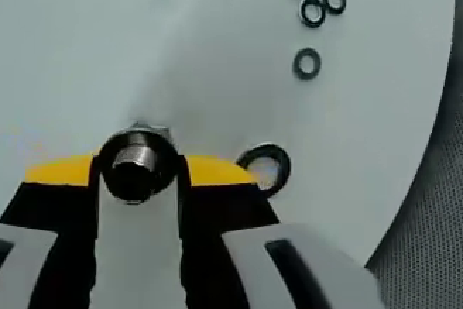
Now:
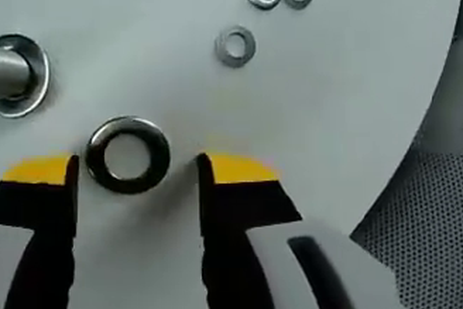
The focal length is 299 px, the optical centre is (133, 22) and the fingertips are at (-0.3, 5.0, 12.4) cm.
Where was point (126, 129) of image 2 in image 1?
[258, 153]
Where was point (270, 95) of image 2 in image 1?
[344, 95]
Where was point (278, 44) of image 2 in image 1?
[336, 51]
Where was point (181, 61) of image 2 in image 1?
[269, 88]
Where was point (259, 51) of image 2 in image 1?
[323, 61]
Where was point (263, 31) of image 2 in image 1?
[320, 44]
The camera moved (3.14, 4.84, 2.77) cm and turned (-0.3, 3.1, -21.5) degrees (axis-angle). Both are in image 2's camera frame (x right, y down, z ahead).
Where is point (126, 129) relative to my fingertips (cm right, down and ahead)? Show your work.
Same point in image 1: (258, 153)
Lens distortion: too large to triangulate
Depth ≈ 12.6 cm
Right of the camera ≈ -0.3 cm
Down from the camera ≈ 4.7 cm
From the fingertips = (right, down, depth) - fingertips = (-0.3, 4.7, 12.6) - (-0.3, 5.0, 12.4) = (0.0, -0.3, 0.2) cm
Would the fingertips close on that exact spot? yes
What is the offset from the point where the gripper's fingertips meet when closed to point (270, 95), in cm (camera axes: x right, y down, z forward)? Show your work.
Same point in image 1: (344, 95)
Lens distortion: too large to triangulate
Depth ≈ 12.9 cm
Right of the camera ≈ 6.5 cm
Down from the camera ≈ 3.5 cm
From the fingertips = (right, down, depth) - fingertips = (6.5, 3.5, 12.9) - (-0.3, 5.0, 12.4) = (6.8, -1.5, 0.5) cm
Would the fingertips close on that exact spot? no
